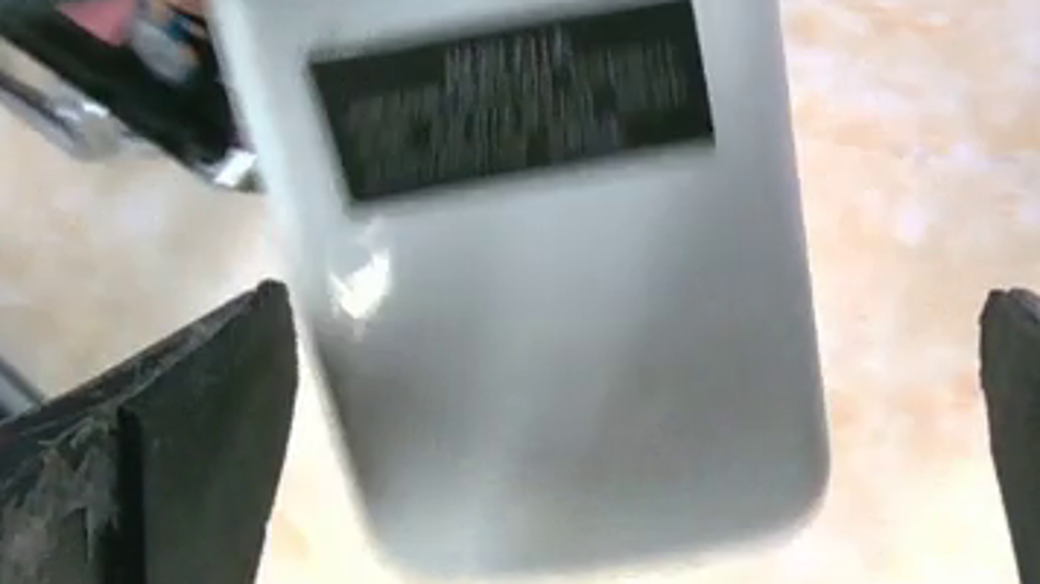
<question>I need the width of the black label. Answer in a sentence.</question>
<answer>The real width of the black label is roughly 0.6 inches.</answer>
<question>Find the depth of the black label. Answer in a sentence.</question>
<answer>From where the picture was taken, the black label is about 4.8 inches away.</answer>
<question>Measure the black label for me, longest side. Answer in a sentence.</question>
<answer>The physical length of the black label comes to roughly 1.4 inches.</answer>
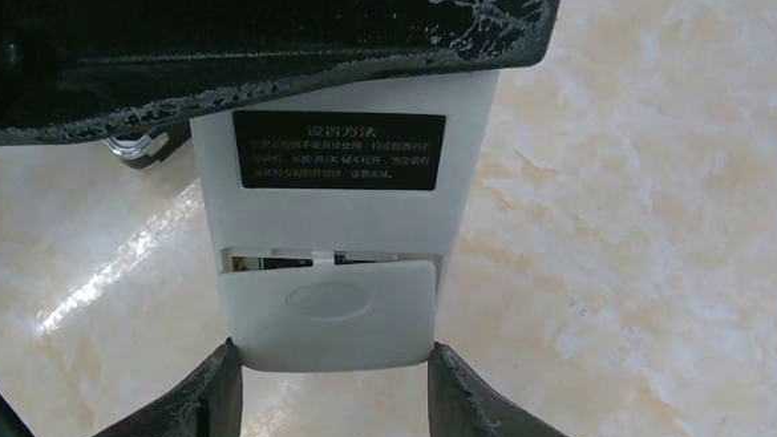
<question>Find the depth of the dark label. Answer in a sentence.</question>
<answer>From where the picture was taken, the dark label is about 4.0 inches away.</answer>
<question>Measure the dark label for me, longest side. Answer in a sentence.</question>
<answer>The physical length of the dark label comes to roughly 1.4 inches.</answer>
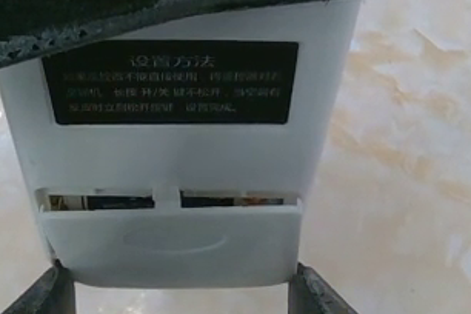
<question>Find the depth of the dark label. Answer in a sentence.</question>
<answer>From where the picture was taken, the dark label is about 3.8 inches away.</answer>
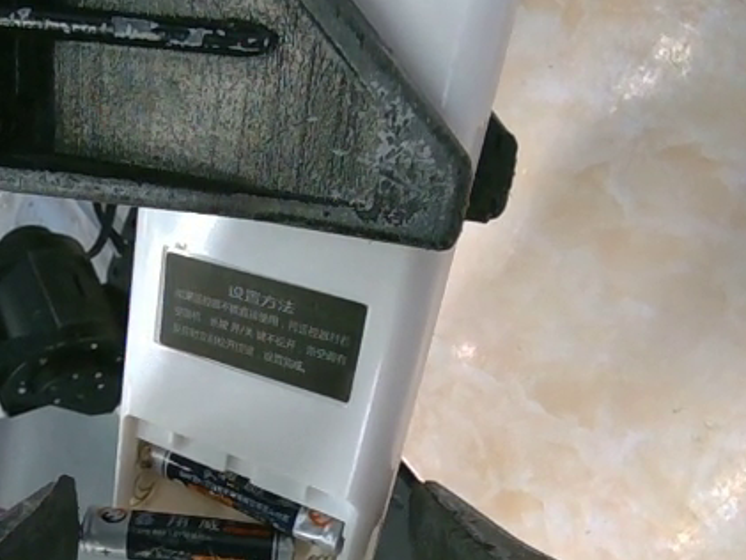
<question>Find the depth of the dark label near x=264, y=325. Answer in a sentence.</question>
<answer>From where the picture was taken, the dark label near x=264, y=325 is about 5.0 inches away.</answer>
